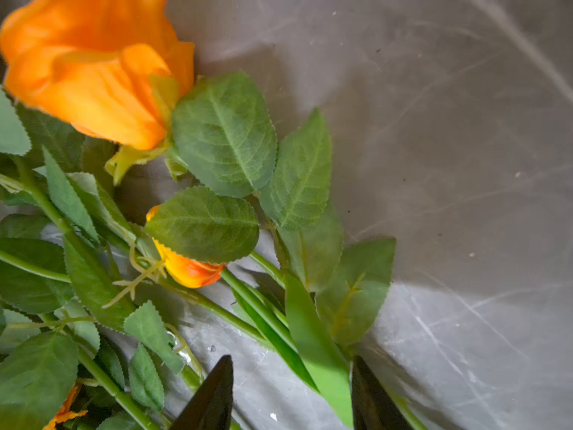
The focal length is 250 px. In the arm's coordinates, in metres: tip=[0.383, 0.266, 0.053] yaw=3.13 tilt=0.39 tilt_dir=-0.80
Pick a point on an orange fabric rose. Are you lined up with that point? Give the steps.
Orange fabric rose: at (95, 77)
Where the gripper would land: (301, 335)
Error right in the picture ≈ -0.065 m
Error up in the picture ≈ 0.098 m
Picture right, in the arm's axes = (cos(yaw), sin(yaw)) = (cos(3.13), sin(3.13)) = (-1.000, 0.012)
Picture up, in the arm's axes = (-sin(yaw), cos(yaw)) = (-0.012, -1.000)
Move = error right × picture right + error up × picture up = -0.065 × (-1.000, 0.012) + 0.098 × (-0.012, -1.000) = (0.064, -0.099) m
Target = tip + move = (0.383, 0.266) + (0.064, -0.099) = (0.447, 0.167) m
Length of the move = √(0.064² + (-0.099)²) = 0.118 m
Lined up (within 0.02 m)? 0.118 ≥ 0.02, so no
